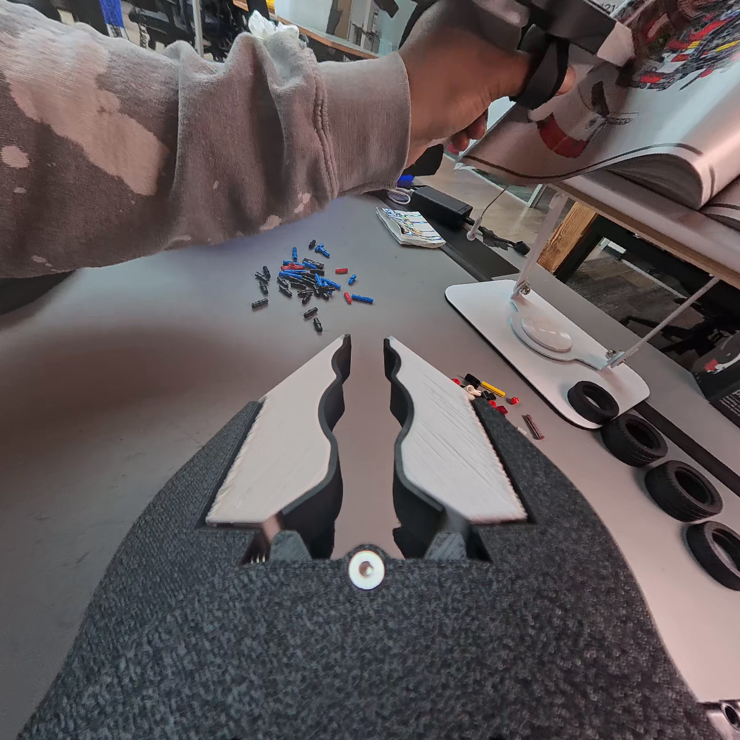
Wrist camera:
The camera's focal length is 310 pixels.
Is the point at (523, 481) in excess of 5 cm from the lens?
yes
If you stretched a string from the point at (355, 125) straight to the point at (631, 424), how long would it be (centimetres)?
33.2
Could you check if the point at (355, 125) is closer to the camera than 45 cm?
yes
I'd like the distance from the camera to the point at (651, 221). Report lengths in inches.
9.0
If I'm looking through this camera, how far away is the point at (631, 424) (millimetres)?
286
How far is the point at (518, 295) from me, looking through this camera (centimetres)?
42.0
